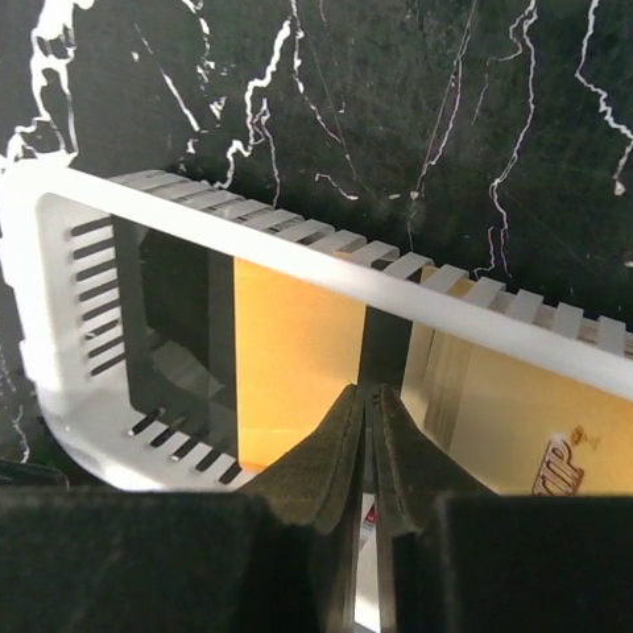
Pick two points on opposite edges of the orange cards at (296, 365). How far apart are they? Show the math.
Physical size ≈ 3.7 cm
Edge pixels: (236, 365), (358, 365)
Size in pixels = 358 − 236 = 122 px
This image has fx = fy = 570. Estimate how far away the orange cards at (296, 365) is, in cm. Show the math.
Distance from the camera = focal length × physical size / size in pixels = 570 × 3.7 / 122 = 17.3 cm
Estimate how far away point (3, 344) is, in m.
0.261
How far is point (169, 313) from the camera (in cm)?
17.7
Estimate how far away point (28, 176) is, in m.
0.142
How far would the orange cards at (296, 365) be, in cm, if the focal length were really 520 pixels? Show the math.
Distance from the camera = focal length × physical size / size in pixels = 520 × 3.7 / 122 = 15.8 cm
